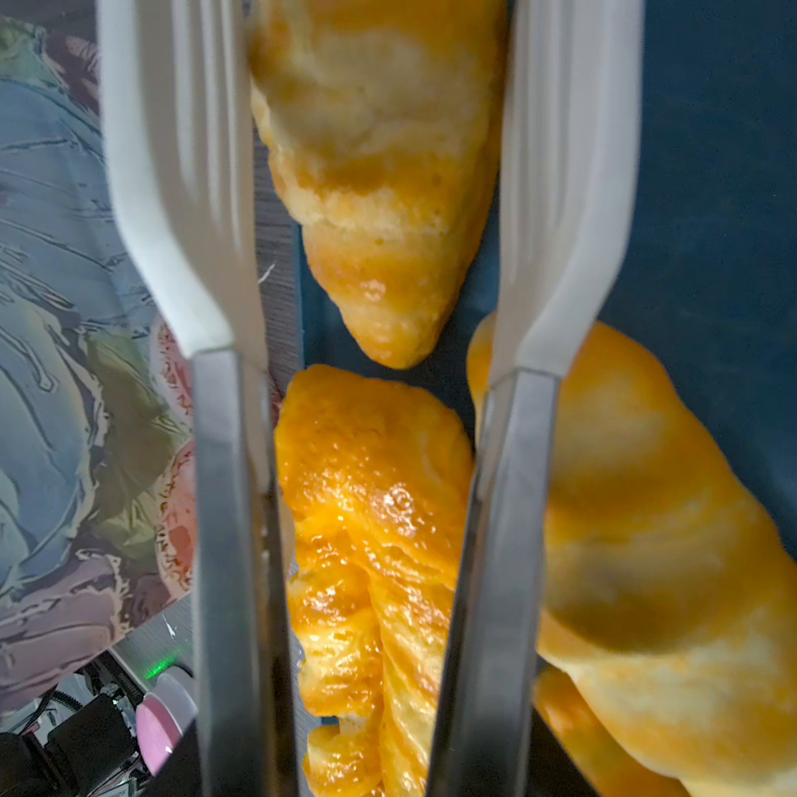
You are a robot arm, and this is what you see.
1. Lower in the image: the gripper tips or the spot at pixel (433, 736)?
the spot at pixel (433, 736)
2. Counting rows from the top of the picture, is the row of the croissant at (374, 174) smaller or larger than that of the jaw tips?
smaller
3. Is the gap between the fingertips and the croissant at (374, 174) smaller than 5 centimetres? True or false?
false
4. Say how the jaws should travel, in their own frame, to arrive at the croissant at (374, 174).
0.3 centimetres to the right, 8.6 centimetres up, 4.6 centimetres forward
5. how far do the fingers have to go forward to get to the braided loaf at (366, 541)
4.3 centimetres
